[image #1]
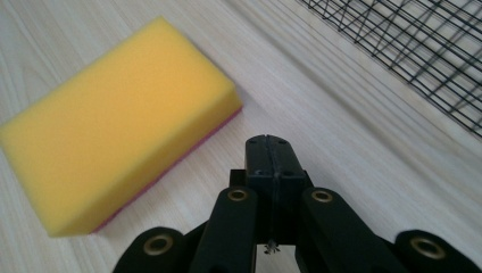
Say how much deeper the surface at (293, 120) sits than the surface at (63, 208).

The surface at (293, 120) is farther from the camera than the surface at (63, 208) by 3.5 centimetres.

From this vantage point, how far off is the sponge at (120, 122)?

The range from the camera to the sponge at (120, 122) is 12.4 centimetres.

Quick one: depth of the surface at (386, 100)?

The range from the camera to the surface at (386, 100) is 14.4 centimetres.

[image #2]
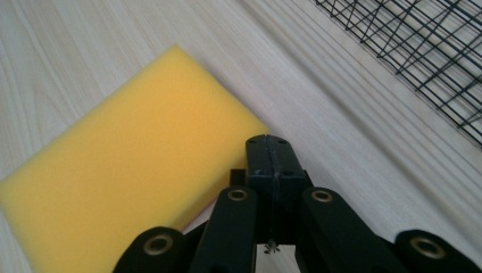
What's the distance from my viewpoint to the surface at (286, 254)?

From where the picture was taken, the surface at (286, 254) is about 9.9 centimetres away.

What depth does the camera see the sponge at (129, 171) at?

The sponge at (129, 171) sits 10.9 centimetres from the camera.

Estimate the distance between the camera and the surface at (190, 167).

From where the picture was taken, the surface at (190, 167) is about 10.6 centimetres away.

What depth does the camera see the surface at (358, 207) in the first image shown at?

By my estimate, the surface at (358, 207) in the first image shown is 12.7 centimetres from the camera.

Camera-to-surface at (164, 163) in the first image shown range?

Looking through the camera, the surface at (164, 163) in the first image shown is about 13.2 centimetres away.

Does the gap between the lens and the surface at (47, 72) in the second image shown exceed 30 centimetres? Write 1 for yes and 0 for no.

0

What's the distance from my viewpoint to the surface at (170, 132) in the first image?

Measured from the camera, the surface at (170, 132) in the first image is 12.1 centimetres away.

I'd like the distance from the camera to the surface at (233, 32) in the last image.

Along the camera's viewing axis, the surface at (233, 32) in the last image is 16.3 centimetres out.

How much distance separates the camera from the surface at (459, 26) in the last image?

From where the picture was taken, the surface at (459, 26) in the last image is about 14.1 centimetres away.

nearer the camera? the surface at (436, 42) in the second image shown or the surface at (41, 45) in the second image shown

Between the surface at (436, 42) in the second image shown and the surface at (41, 45) in the second image shown, the one that comes first in depth is the surface at (436, 42) in the second image shown.

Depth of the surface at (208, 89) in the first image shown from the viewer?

The distance between the lens and the surface at (208, 89) in the first image shown is 12.5 centimetres.

